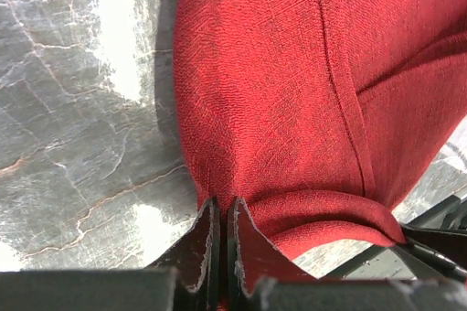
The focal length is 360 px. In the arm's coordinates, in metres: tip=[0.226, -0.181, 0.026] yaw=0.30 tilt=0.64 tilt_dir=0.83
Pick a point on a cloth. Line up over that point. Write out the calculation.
Cloth: pixel (297, 77)
Where the gripper would land: (200, 180)
Error right in the picture ~ 0.050 m
Error up in the picture ~ 0.040 m
Picture right, in the arm's axes = (cos(yaw), sin(yaw)) = (cos(0.30), sin(0.30)) = (0.955, 0.296)
Picture up, in the arm's axes = (-sin(yaw), cos(yaw)) = (-0.296, 0.955)
Move = error right * picture right + error up * picture up = 0.050 * (0.955, 0.296) + 0.040 * (-0.296, 0.955) = (0.036, 0.053) m
Goal = tip + move = (0.226, -0.181) + (0.036, 0.053) = (0.262, -0.128) m
Length of the move = sqrt(0.036**2 + 0.053**2) = 0.064 m
Lined up before moving (within 0.02 m)? 0.064 >= 0.02, so no
